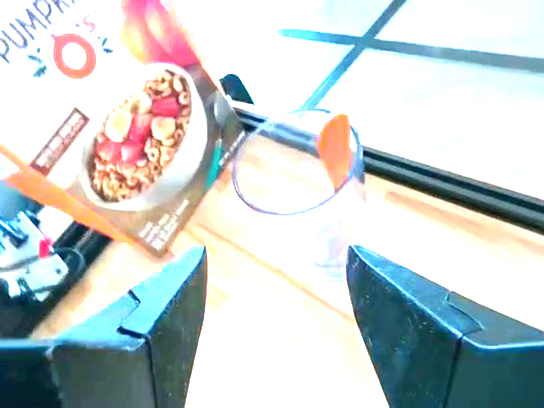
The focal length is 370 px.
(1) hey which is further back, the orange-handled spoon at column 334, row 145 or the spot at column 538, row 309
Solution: The spot at column 538, row 309.
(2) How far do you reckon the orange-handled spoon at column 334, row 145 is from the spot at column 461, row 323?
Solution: Approx. 12.5 cm.
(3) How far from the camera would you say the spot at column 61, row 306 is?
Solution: Approx. 45.2 cm.
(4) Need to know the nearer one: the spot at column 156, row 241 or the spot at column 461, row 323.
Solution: The spot at column 461, row 323.
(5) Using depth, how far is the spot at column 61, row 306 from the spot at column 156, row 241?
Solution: Approx. 16.7 cm.
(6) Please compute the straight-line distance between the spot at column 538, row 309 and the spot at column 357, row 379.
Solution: Approx. 13.9 cm.
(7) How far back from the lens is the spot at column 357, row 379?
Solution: Approx. 28.9 cm.
